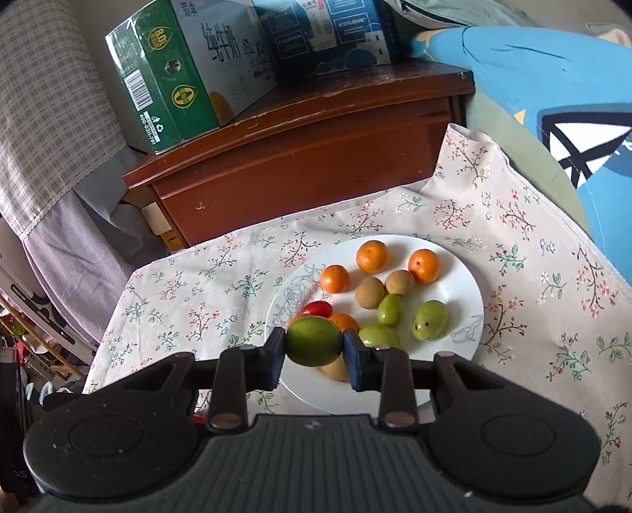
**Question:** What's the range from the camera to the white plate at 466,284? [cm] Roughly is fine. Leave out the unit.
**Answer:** 25

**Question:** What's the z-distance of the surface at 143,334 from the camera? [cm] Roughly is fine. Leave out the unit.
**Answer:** 35

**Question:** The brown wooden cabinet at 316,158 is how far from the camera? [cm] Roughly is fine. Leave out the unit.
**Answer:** 36

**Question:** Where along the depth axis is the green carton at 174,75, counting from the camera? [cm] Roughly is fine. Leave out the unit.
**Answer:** 27

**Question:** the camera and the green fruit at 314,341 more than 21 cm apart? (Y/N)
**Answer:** N

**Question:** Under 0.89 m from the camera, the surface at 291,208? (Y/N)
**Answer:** Y

